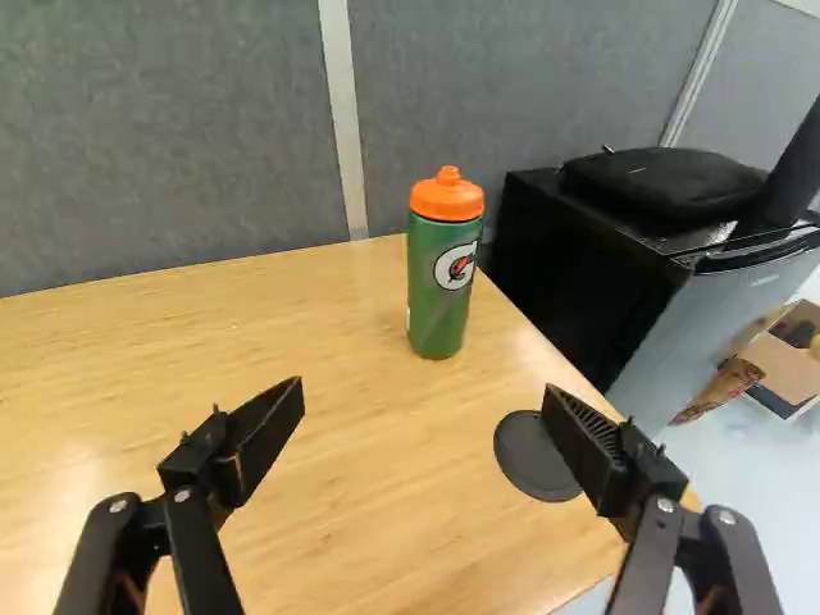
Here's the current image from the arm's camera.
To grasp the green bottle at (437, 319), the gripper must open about 7.4 cm.
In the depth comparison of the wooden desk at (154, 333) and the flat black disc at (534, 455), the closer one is the flat black disc.
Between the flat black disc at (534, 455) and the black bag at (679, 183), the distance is 52.2 cm.
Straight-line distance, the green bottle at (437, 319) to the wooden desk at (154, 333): 39.9 cm.
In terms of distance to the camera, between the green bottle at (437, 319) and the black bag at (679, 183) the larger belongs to the black bag.
